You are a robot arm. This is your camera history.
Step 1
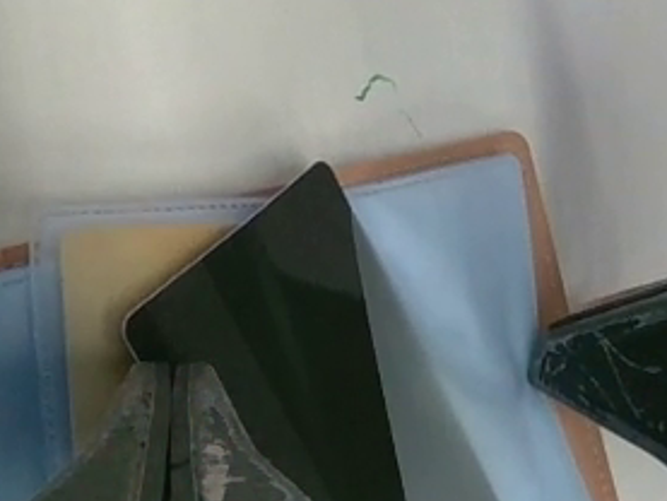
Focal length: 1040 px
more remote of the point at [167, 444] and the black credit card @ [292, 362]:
black credit card @ [292, 362]
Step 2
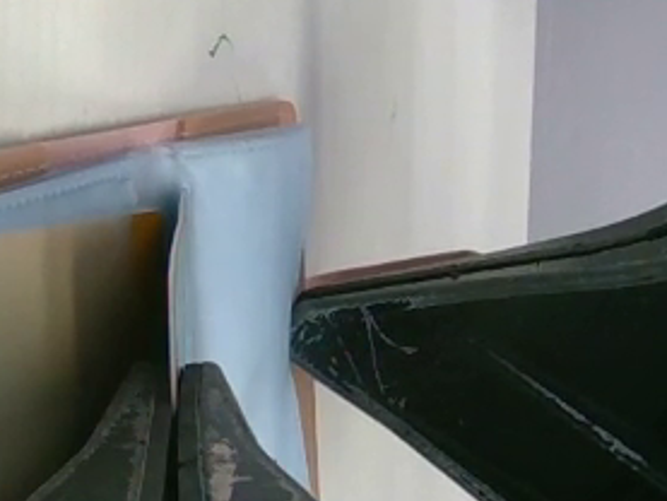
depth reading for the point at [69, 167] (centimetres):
13.5
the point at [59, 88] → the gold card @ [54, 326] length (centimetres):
3.2
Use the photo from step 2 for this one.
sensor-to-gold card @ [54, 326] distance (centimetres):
13.4
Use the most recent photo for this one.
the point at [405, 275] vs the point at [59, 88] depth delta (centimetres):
7.2
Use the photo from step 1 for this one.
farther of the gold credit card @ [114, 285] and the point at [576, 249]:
point at [576, 249]
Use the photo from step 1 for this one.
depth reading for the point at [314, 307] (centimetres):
17.9
